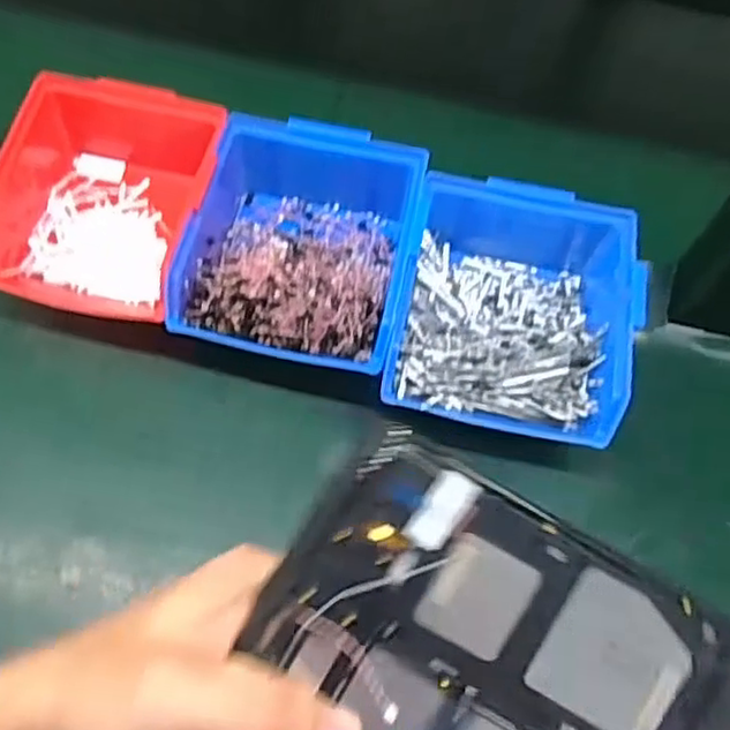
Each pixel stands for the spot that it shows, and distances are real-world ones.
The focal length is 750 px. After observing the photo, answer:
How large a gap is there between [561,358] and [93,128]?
32.5cm

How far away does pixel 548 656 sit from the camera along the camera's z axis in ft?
0.761

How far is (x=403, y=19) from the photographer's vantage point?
75.6 centimetres

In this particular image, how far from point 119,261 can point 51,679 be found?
0.279 m

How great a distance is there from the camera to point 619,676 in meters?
0.234

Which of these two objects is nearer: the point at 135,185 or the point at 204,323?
the point at 204,323

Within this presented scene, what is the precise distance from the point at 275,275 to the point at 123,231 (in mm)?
112

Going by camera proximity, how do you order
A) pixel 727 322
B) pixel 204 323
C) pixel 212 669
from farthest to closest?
pixel 727 322 > pixel 204 323 > pixel 212 669

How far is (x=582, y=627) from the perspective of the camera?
233 millimetres

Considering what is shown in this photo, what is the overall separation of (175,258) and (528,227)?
0.231 meters

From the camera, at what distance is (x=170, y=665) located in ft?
0.723

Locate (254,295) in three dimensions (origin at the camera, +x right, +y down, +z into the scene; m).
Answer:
(-0.062, -0.038, 0.414)

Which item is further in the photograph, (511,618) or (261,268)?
(261,268)

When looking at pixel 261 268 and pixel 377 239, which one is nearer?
pixel 261 268

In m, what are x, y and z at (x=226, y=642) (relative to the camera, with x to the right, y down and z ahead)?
(-0.045, 0.090, 0.240)

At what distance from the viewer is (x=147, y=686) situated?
0.216 m

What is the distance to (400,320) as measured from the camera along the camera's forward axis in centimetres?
40.3

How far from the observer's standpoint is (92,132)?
0.481 metres

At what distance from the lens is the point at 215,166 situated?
42.5 centimetres

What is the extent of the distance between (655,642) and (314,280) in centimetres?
26.5

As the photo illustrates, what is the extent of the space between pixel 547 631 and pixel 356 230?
1.012 feet

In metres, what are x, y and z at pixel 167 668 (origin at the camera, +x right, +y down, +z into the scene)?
(-0.059, 0.091, 0.220)

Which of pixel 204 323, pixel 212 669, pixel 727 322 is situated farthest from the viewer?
pixel 727 322
